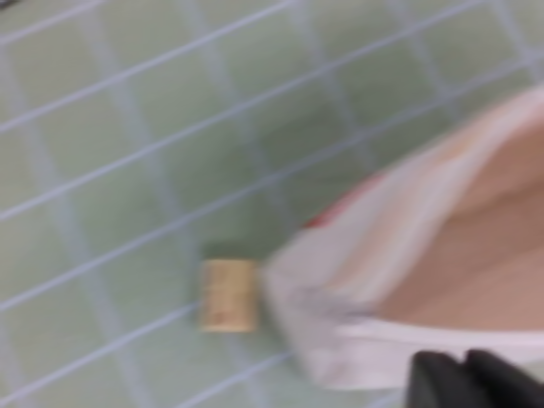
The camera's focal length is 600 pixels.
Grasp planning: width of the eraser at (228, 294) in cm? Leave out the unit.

2.8

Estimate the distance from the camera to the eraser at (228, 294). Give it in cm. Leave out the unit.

29.2

